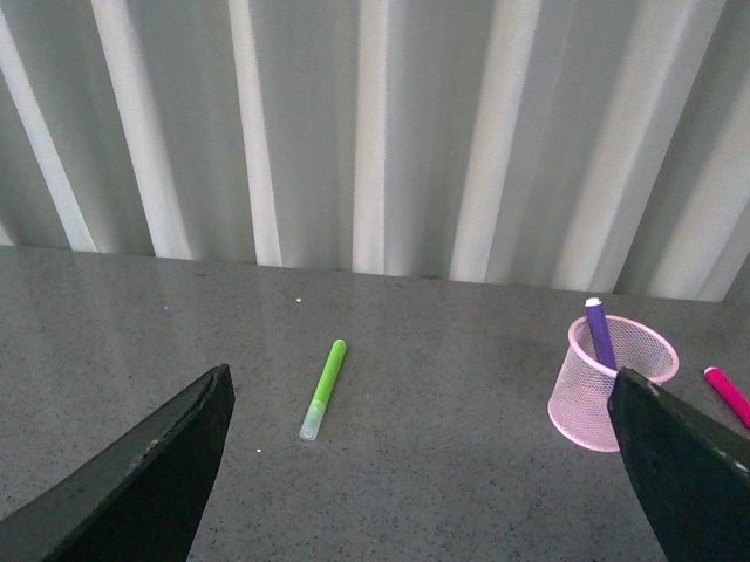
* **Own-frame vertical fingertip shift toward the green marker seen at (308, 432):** down
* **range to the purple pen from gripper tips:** 38.0 cm
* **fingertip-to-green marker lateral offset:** left 6.9 cm
